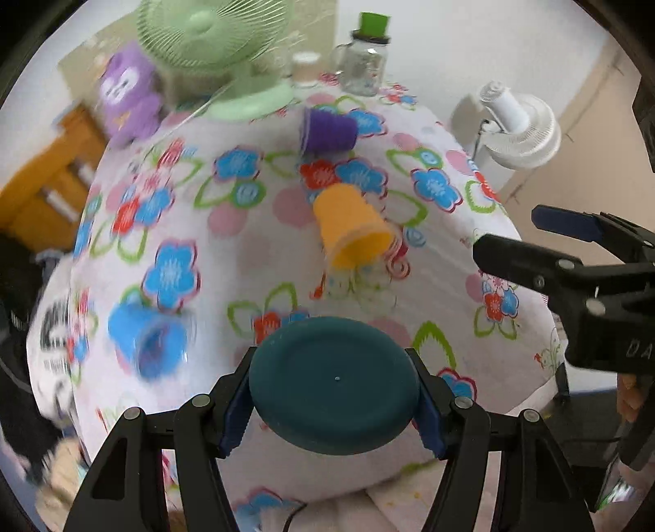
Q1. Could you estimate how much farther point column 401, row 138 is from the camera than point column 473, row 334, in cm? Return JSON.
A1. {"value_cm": 10.1}

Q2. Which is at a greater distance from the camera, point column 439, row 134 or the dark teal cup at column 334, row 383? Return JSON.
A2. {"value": "point column 439, row 134"}

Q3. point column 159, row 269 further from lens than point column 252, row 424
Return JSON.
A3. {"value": true}

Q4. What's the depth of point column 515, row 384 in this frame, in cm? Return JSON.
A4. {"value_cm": 23.9}

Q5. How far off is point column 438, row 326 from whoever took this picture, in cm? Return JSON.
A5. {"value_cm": 25.8}

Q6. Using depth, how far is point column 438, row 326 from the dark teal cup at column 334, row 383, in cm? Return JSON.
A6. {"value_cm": 21.2}

